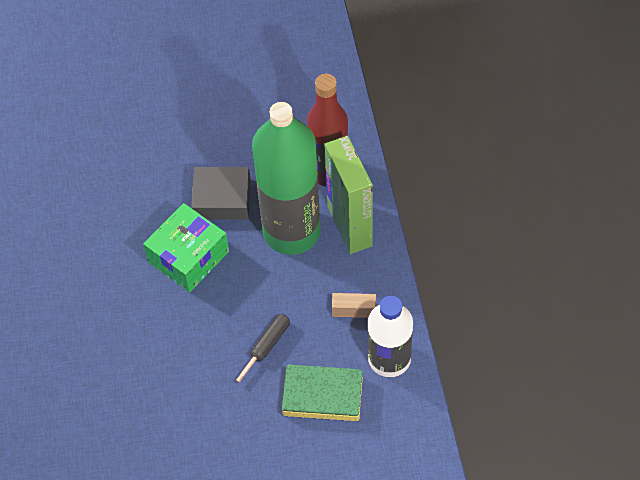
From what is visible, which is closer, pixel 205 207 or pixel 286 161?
pixel 286 161

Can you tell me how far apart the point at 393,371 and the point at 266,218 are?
0.29 metres

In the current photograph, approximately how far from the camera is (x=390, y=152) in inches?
125.18

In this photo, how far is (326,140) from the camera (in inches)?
86.19

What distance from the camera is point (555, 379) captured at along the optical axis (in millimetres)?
2902

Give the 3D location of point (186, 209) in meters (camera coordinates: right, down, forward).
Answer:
(-0.199, -0.045, 2.219)

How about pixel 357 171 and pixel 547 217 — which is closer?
pixel 357 171

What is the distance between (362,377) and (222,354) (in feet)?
0.68

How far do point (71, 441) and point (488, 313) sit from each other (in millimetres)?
1124

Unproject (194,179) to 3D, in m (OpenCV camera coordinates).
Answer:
(-0.191, -0.092, 2.272)

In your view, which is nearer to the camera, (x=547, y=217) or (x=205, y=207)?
(x=205, y=207)

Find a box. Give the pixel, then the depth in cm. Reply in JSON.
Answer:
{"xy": [221, 192], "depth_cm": 225.8}

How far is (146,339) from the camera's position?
7.140ft

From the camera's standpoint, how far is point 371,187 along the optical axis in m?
2.10

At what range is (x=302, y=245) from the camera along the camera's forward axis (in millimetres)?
2224

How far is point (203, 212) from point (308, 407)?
36.2cm

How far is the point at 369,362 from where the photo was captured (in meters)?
2.14

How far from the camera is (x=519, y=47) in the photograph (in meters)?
3.31
